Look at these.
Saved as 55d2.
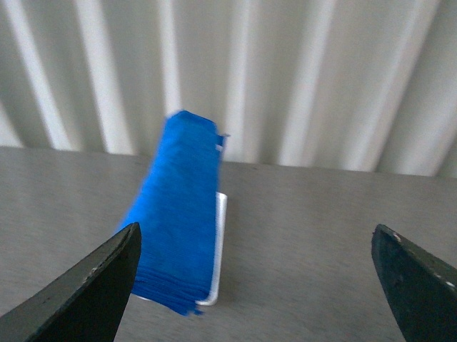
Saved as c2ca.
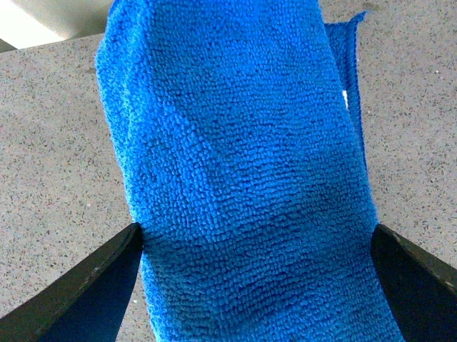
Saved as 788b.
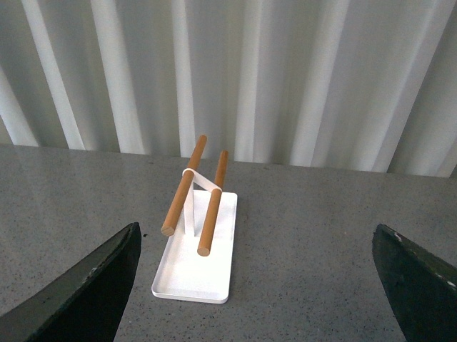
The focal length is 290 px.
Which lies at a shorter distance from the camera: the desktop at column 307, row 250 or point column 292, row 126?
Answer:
The desktop at column 307, row 250.
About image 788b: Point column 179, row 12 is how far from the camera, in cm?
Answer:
52.6 cm.
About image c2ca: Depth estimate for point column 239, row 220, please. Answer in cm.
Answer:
9.0 cm.
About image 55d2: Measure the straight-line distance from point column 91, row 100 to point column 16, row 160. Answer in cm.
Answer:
22.5 cm.
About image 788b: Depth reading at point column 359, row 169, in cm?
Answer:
72.3 cm.
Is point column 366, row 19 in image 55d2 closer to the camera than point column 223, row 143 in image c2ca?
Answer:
Nope.
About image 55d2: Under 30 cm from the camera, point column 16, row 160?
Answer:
Nope.
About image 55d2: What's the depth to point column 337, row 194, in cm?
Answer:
62.0 cm.
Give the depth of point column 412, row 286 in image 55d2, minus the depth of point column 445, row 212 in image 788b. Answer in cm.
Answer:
-49.9 cm.
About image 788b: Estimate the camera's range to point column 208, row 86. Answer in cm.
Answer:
62.8 cm.
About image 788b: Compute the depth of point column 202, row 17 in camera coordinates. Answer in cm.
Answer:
54.4 cm.
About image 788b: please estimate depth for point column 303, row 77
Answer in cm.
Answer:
60.8 cm.
